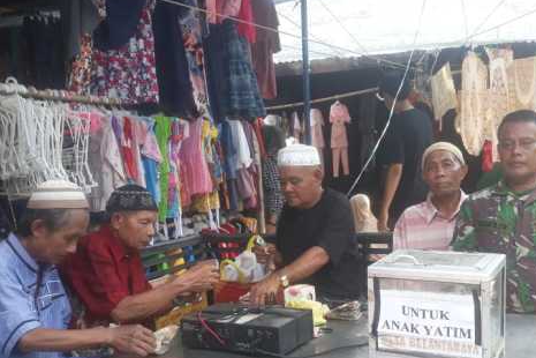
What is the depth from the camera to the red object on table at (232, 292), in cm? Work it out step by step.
Edges: (213, 291), (250, 290)
True size across the line of sight: about 20.2 cm
Size in pixels = sqrt((250 - 213)^2 + (291 - 290)^2) = 37 px
Focal length: about 580 px
Distance = focal length * true size / size in pixels = 580 * 20.2 / 37 = 316.6 cm
